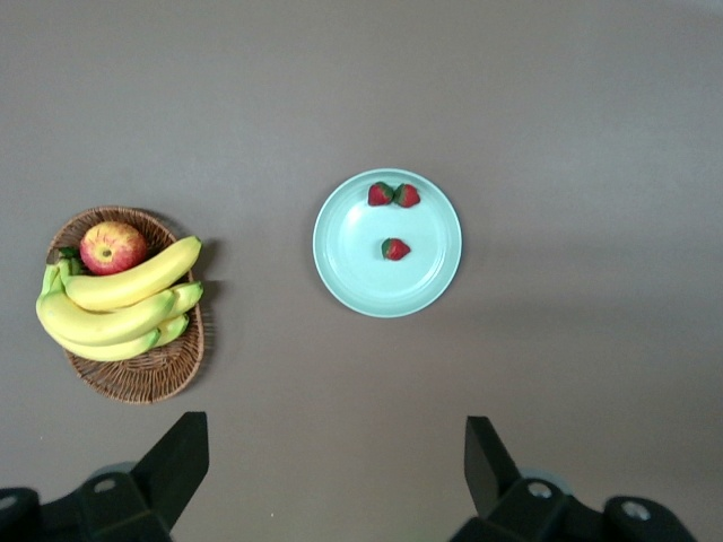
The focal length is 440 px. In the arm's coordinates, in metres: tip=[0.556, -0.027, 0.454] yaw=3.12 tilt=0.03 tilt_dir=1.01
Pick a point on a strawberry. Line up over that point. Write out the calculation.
Strawberry: pixel (395, 248)
Spot straight below the gripper: (363, 282)
Offset right in the picture ~ 0.043 m
Offset up in the picture ~ 0.048 m
Picture right, in the arm's axes = (cos(yaw), sin(yaw)) = (cos(3.12), sin(3.12)) = (-1.000, 0.022)
Picture up, in the arm's axes = (-sin(yaw), cos(yaw)) = (-0.022, -1.000)
Move = offset right * picture right + offset up * picture up = 0.043 * (-1.000, 0.022) + 0.048 * (-0.022, -1.000) = (-0.044, -0.047) m
Target = tip + move = (0.556, -0.027) + (-0.044, -0.047) = (0.512, -0.074) m
Length of the move = sqrt((-0.044)**2 + (-0.047)**2) = 0.064 m
Lined up already (within 0.02 m)? 0.064 >= 0.02, so no
